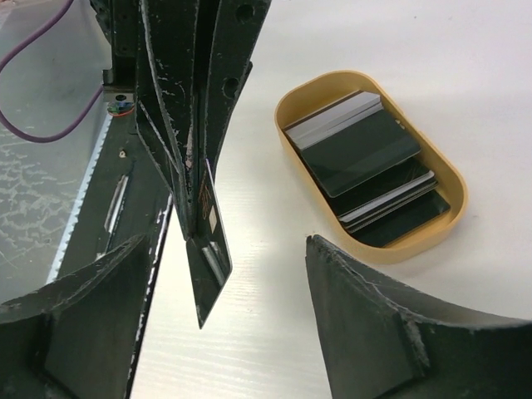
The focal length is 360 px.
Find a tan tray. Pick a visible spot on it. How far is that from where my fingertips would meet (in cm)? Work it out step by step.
Where the fingertips would meet: pixel (226, 241), depth ≈ 15.0 cm
Tan tray: pixel (328, 87), depth ≈ 36.2 cm
Ahead = object depth - fingertip depth = 36.2 - 15.0 = 21.2 cm
Right of the fingertips ≈ 10.1 cm
Down from the fingertips ≈ -13.1 cm
Straight-line distance = √(ahead² + right² + down²) = √(21.2² + 10.1² + (-13.1)²) = 26.9 cm
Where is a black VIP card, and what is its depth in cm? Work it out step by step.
Position in the image: (372, 145)
Opposite edges: (315, 175), (403, 129)
Apparent size = √((403 - 315)² + (175 - 129)²) = 99 px
True size ≈ 8.5 cm
Distance = focal length × true size / apparent size = 360 × 8.5 / 99 = 30.9 cm
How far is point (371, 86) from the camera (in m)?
0.34
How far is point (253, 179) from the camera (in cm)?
37.6
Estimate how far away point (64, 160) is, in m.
0.47
